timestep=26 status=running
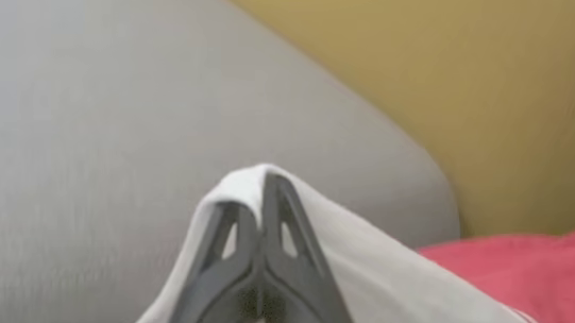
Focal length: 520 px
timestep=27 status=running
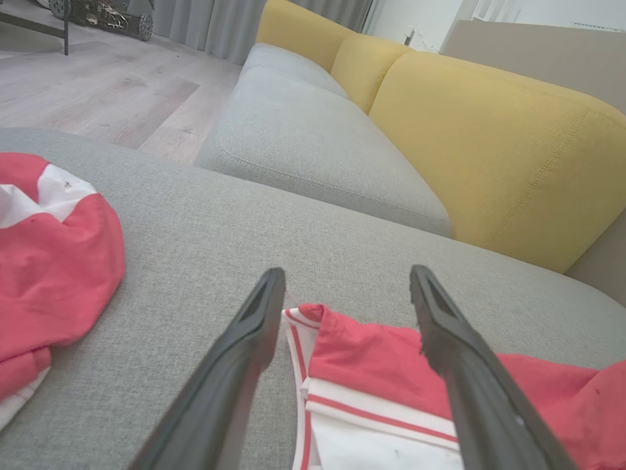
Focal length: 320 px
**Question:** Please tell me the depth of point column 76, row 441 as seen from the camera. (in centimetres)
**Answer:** 14.6 cm from the camera.

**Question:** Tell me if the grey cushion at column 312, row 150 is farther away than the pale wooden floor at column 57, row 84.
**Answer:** No

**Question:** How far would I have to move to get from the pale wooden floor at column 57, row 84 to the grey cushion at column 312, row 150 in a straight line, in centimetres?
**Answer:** Close to 139.9 cm.

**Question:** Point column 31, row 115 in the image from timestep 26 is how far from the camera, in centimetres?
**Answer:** Close to 54.3 cm.

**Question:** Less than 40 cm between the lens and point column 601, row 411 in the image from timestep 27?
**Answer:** Yes

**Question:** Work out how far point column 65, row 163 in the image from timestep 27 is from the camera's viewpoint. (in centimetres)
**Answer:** Roughly 33.0 cm from the viewpoint.

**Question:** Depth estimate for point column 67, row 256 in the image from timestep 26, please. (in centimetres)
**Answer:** I'd say 40.5 cm.

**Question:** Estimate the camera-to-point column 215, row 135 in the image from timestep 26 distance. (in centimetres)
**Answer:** Maybe 54.1 cm.

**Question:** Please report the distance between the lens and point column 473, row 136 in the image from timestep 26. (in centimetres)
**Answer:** 62.3 cm, roughly.

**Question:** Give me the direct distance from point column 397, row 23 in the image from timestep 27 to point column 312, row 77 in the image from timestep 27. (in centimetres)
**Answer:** It's about 117.7 cm.

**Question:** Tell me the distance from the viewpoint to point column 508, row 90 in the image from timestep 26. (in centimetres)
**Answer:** Its depth is about 57.0 cm.

